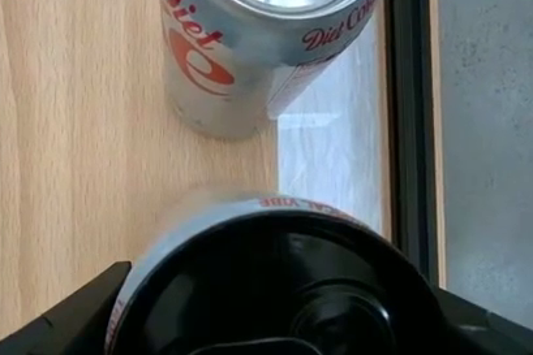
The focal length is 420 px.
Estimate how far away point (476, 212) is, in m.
1.09
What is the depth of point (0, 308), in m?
0.22
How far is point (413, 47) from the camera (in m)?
0.28
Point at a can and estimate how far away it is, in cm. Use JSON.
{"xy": [275, 336], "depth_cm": 7.2}
